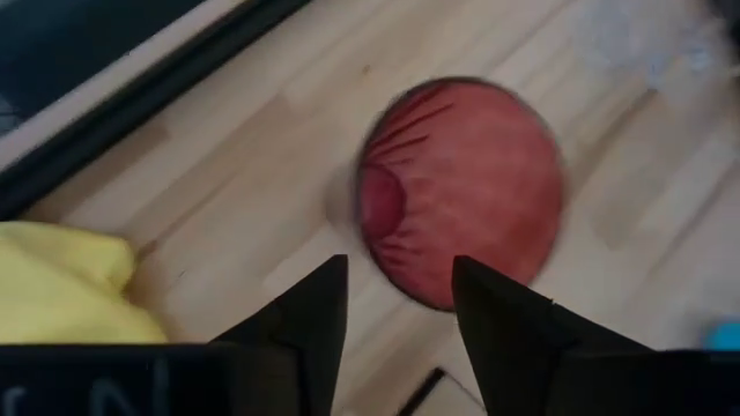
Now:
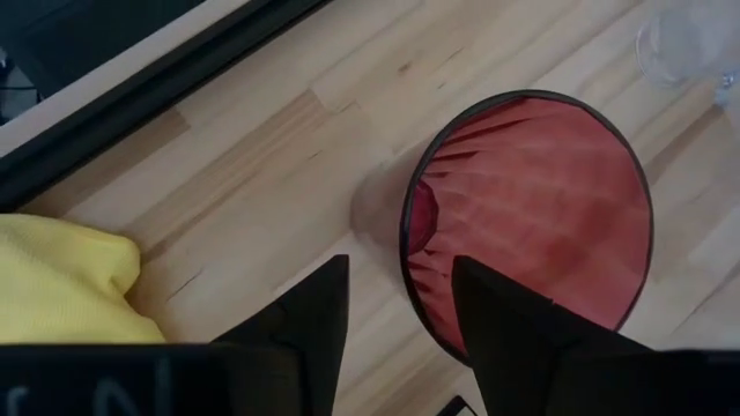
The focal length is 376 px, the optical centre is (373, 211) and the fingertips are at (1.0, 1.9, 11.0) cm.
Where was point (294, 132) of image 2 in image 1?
[268, 134]
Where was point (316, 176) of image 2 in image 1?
[291, 173]
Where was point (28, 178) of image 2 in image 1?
[25, 189]
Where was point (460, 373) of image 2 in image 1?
[441, 346]
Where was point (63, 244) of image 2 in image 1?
[62, 247]
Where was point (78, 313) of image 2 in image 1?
[77, 312]
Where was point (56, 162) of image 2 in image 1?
[50, 172]
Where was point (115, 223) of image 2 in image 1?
[109, 225]
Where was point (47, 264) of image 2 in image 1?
[51, 263]
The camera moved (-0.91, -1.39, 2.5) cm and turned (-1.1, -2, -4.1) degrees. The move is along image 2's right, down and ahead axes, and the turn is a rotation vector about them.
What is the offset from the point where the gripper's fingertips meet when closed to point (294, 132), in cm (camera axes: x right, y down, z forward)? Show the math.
Match in image 1: (268, 134)
Lens distortion: small
Corrected for the turn = (268, 134) rotated by (1.1, 2, 4.1) degrees = (288, 120)
Shift in y = 120 - 132 = -12 px
Pixels from centre = 120 - 211 = -91 px
Depth = (focal length × move down - pixels from centre × move ahead) / shift = (376 × (-1.39) - (-91) × 2.5) / (-12) = (-522.64 - (-227.5)) / (-12) = -295.14 / (-12) = 24.6 cm
Right of the camera = (x - centre x) × depth / focal length = (294 - 373) × 24.6 / 376 = -5.2 cm
Down from the camera = (y - centre y) × depth / focal length = (132 - 211) × 24.6 / 376 = -5.2 cm
Offset = (right, down, depth) - fingertips = (-5.2, -5.2, 24.6) - (1.0, 1.9, 11.0) = (-6.2, -7.1, 13.6) cm
Would the fingertips close on that exact spot? no
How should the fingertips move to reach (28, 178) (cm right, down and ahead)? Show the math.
Match in image 1: (25, 189)
Lens distortion: small
Corrected for the turn = (25, 189) rotated by (1.1, 2, 4.1) degrees = (51, 159)
Shift in x = 51 - 28 = 23 px
Pixels from centre = 51 - 373 = -322 px
Depth = (focal length × move right - pixels from centre × move ahead) / shift = (376 × (-0.91) - (-322) × 2.5) / 23 = (-342.16 - (-805)) / 23 = 462.84 / 23 = 20.1 cm
Right of the camera ≈ -18.7 cm
Down from the camera ≈ -1.8 cm
Offset = (right, down, depth) - fingertips = (-18.7, -1.8, 20.1) - (1.0, 1.9, 11.0) = (-19.7, -3.7, 9.1) cm
Would the fingertips close on that exact spot? no
